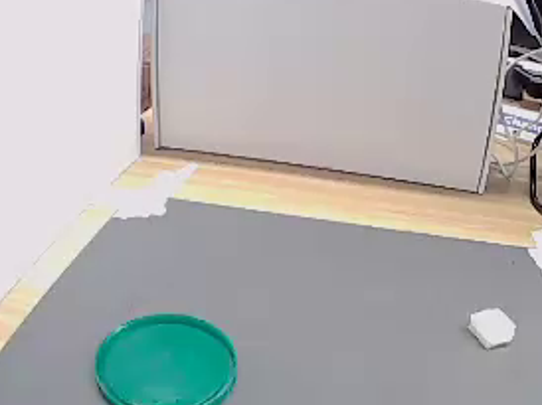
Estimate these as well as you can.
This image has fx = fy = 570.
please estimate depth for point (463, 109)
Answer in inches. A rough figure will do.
~19 in
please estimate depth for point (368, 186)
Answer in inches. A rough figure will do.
~21 in
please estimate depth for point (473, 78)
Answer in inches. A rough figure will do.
~19 in
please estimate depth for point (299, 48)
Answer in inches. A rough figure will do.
~20 in
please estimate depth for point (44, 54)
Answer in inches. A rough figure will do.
~15 in
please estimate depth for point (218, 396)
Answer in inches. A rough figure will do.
~11 in
